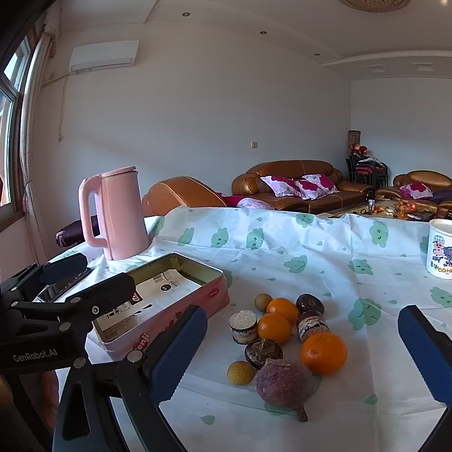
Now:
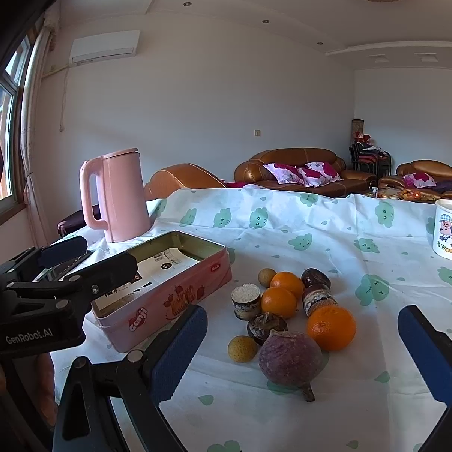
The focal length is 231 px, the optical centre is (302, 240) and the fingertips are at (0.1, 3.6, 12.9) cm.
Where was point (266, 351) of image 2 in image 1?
[262, 378]
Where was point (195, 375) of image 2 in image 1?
[197, 397]
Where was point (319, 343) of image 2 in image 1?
[312, 369]
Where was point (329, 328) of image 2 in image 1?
[321, 354]
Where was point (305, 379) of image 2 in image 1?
[298, 403]
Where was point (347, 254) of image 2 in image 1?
[341, 276]
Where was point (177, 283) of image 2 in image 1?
[178, 309]
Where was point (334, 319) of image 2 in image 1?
[326, 346]
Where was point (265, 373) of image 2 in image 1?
[261, 396]
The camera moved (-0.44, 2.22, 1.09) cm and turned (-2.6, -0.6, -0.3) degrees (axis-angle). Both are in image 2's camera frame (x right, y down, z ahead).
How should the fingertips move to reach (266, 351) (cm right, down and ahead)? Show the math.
Match in image 1: (262, 378)
Lens distortion: too large to triangulate
Depth ≈ 15.7 cm
Right of the camera ≈ -2.7 cm
Down from the camera ≈ 8.3 cm
From the fingertips = (right, down, depth) - fingertips = (-2.7, 8.3, 15.7) - (0.1, 3.6, 12.9) = (-2.8, 4.7, 2.8) cm
Between the fingers? no
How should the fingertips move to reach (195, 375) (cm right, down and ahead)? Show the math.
Match in image 1: (197, 397)
Lens distortion: too large to triangulate
Depth ≈ 16.6 cm
Right of the camera ≈ -9.7 cm
Down from the camera ≈ 12.2 cm
From the fingertips = (right, down, depth) - fingertips = (-9.7, 12.2, 16.6) - (0.1, 3.6, 12.9) = (-9.8, 8.6, 3.7) cm
Between the fingers? no
